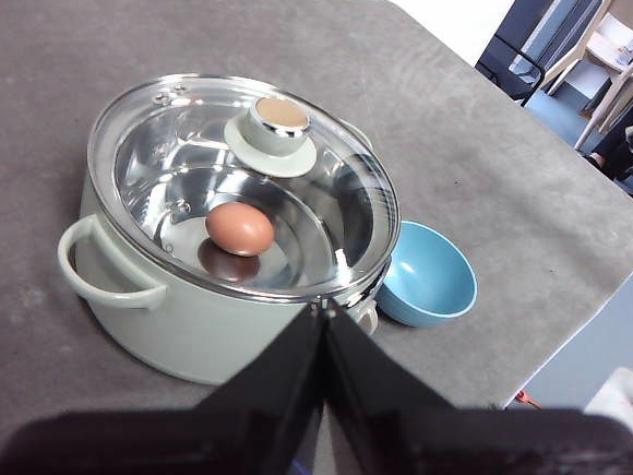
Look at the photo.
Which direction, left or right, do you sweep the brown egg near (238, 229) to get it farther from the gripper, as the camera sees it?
Left

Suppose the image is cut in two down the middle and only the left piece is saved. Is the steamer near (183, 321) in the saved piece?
Yes

